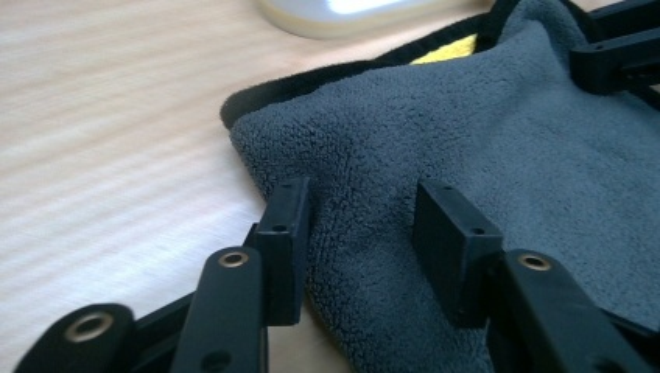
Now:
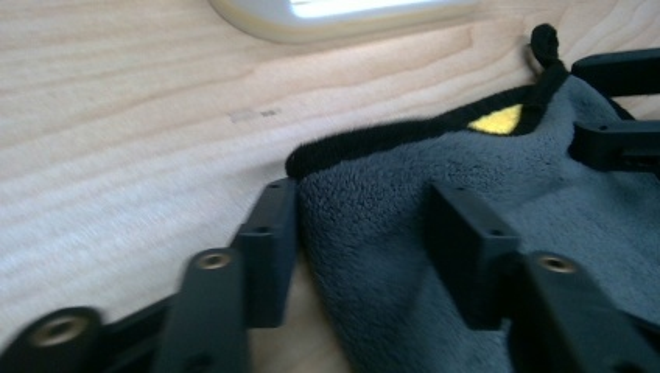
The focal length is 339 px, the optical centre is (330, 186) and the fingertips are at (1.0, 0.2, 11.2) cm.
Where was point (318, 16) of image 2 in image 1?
[355, 11]
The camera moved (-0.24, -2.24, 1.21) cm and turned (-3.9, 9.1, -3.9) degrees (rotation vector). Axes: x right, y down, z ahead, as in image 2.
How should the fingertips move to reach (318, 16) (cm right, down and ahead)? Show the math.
Match in image 1: (355, 11)
Lens distortion: small
With the camera's turn undone = (355, 11) rotated by (3.9, -9.1, 3.9) degrees = (314, -19)
Shift in y = -19 - 16 = -35 px
Pixels from centre = -19 - 186 = -205 px
Depth = (focal length * move down - pixels from centre * move ahead) / shift = (339 * (-2.24) - (-205) * 1.21) / (-35) = (-759.36 - (-248.05)) / (-35) = -511.31 / (-35) = 14.6 cm
Right of the camera = (x - centre x) * depth / focal length = (318 - 330) * 14.6 / 339 = -0.5 cm
Down from the camera = (y - centre y) * depth / focal length = (16 - 186) * 14.6 / 339 = -7.3 cm
Offset = (right, down, depth) - fingertips = (-0.5, -7.3, 14.6) - (1.0, 0.2, 11.2) = (-1.5, -7.5, 3.4) cm
Between the fingers? no
